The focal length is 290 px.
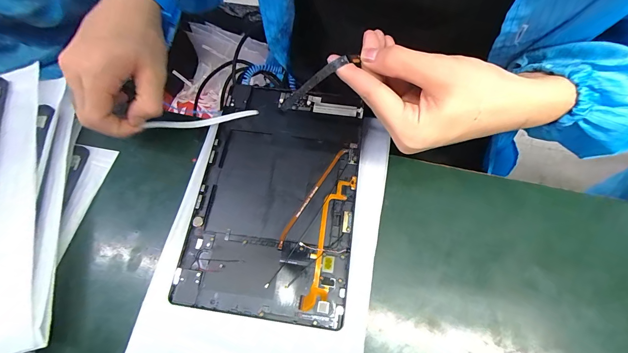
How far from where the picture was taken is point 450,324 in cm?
25.2

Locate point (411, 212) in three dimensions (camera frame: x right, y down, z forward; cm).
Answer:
(9.5, 3.5, 28.7)

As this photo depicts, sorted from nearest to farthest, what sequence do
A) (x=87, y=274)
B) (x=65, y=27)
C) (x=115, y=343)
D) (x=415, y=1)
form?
1. (x=415, y=1)
2. (x=115, y=343)
3. (x=87, y=274)
4. (x=65, y=27)

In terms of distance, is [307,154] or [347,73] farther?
[307,154]

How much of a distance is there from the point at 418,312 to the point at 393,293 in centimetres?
2.6

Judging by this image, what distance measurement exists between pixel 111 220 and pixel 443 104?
0.32 metres

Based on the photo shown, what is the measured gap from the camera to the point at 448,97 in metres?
0.20

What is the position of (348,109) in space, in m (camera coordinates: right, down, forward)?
(0.039, -0.074, 0.327)

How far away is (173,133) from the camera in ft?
1.08

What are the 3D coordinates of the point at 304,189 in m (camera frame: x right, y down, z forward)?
(-0.010, 0.013, 0.296)

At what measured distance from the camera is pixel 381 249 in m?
0.27

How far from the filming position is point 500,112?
206 mm

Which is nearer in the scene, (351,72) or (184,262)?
(351,72)

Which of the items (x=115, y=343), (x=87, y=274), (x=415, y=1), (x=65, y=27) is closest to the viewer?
(x=415, y=1)

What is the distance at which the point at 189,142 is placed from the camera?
32.2 centimetres

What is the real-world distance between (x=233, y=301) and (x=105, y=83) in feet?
0.70

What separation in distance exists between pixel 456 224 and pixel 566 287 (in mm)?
103

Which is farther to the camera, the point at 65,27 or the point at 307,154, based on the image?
the point at 65,27

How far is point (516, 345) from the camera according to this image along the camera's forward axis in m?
0.24

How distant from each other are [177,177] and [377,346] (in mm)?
250

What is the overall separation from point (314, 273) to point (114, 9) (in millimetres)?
293

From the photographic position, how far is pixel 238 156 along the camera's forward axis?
31.1cm

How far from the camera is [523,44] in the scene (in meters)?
0.23
